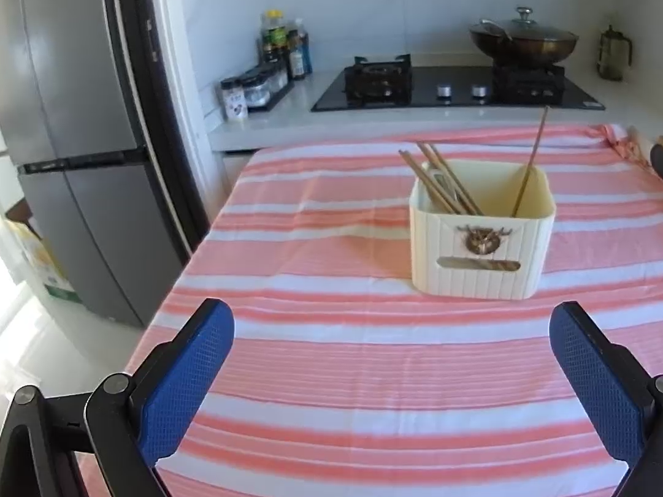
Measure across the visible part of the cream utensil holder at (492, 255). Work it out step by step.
Actual size ≈ 15.4 cm
Opposite edges: (410, 225), (551, 234)
Apparent size = √((551 − 410)² + (234 − 225)²) = 141 px
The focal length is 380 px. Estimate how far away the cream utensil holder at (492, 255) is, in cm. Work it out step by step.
Depth = focal length × actual size / apparent size = 380 × 15.4 / 141 = 41.5 cm
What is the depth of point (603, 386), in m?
0.071
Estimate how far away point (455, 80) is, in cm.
106.4
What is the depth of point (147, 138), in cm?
78.3
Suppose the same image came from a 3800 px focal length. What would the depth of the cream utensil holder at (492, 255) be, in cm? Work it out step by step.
Depth = focal length × actual size / apparent size = 3800 × 15.4 / 141 = 415.0 cm
